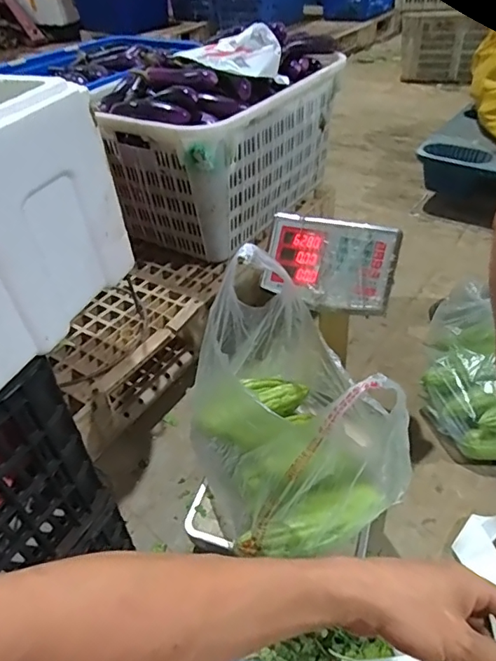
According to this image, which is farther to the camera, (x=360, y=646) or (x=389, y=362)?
(x=389, y=362)

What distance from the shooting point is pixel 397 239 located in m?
0.842

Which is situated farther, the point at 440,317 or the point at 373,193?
the point at 373,193

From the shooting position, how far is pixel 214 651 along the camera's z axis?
0.305 metres

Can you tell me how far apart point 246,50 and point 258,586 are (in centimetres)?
118.0

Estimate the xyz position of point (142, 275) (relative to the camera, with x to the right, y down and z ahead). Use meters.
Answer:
(-0.274, -0.143, 1.249)

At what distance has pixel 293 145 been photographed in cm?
127.5

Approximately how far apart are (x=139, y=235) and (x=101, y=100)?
1.120ft

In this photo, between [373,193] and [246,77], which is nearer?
[246,77]

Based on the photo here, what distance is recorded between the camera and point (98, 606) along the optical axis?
282 millimetres

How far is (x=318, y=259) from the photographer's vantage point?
88.3 centimetres

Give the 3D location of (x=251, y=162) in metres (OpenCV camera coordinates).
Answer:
(0.009, -0.404, 1.155)

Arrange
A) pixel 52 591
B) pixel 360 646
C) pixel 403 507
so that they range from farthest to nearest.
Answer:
1. pixel 403 507
2. pixel 360 646
3. pixel 52 591

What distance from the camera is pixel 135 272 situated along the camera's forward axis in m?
1.268

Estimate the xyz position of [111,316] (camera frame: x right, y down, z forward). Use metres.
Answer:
(-0.326, -0.034, 1.151)

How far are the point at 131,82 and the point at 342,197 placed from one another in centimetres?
88.5

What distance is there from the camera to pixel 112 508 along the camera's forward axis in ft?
2.117

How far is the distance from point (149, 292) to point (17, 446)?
73.4cm

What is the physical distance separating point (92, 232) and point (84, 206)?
0.028m

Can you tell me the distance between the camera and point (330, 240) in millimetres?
881

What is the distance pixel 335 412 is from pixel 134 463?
0.627 m

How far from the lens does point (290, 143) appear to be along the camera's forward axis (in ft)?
4.134

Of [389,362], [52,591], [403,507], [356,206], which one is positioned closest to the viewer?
[52,591]
